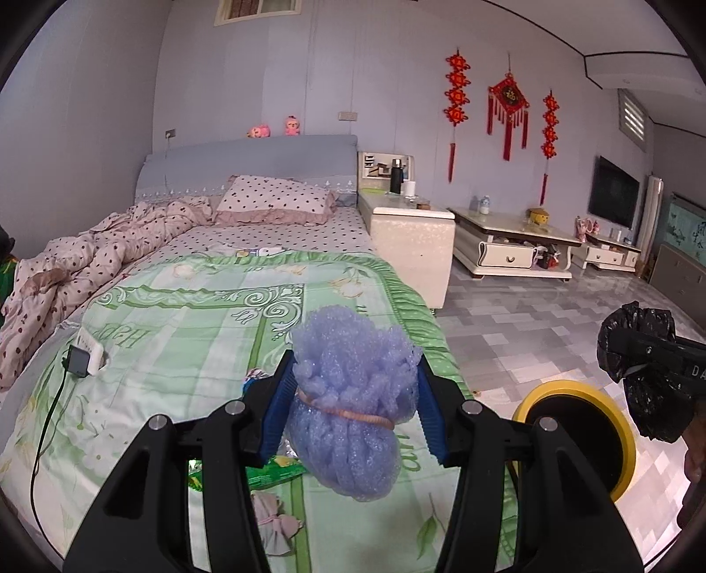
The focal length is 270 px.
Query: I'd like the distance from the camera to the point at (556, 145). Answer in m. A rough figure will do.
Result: Depth: 2.1 m.
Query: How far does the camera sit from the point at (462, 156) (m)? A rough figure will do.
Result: 2.2 m or so.
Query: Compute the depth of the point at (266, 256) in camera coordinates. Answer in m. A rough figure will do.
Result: The depth is 1.1 m.
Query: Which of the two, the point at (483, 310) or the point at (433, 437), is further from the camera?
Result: The point at (483, 310).
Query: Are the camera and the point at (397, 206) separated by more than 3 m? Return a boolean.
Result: False
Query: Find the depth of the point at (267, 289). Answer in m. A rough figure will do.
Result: The camera is 0.7 m from the point at (267, 289).
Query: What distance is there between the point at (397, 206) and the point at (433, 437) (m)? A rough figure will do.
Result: approx 1.4 m
